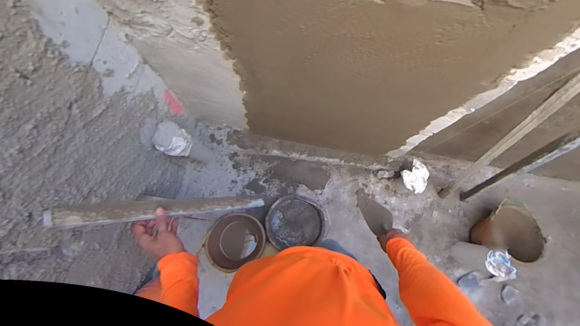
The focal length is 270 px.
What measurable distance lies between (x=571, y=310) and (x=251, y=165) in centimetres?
183.5

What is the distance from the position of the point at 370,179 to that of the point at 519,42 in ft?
3.343

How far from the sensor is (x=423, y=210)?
1.511m

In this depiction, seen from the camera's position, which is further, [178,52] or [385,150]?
[385,150]

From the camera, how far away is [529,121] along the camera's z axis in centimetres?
81.7

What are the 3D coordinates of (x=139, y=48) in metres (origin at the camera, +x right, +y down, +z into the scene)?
(-0.466, -0.357, 0.841)

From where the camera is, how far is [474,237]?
1.444 metres

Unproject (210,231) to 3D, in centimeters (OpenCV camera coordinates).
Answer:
(-36.8, 31.9, 125.5)

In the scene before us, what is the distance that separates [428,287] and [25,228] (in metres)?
0.851

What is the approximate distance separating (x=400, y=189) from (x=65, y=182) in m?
1.469

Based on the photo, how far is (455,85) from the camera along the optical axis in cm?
75.3

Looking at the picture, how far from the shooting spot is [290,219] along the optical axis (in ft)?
4.340

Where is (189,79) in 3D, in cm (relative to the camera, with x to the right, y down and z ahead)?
(-38.9, -32.1, 104.8)

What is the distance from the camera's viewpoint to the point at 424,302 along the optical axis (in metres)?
0.464

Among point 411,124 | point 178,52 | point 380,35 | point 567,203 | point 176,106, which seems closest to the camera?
point 380,35

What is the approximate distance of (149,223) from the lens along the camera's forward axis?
60.9 centimetres

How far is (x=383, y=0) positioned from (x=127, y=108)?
79.7 centimetres

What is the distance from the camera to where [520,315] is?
1.375 m

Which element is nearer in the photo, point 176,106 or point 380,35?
point 380,35

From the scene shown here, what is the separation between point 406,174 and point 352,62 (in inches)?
29.96

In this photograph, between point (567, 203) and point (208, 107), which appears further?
point (567, 203)

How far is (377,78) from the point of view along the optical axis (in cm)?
81.8

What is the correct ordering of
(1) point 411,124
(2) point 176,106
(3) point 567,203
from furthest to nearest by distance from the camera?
(3) point 567,203, (2) point 176,106, (1) point 411,124
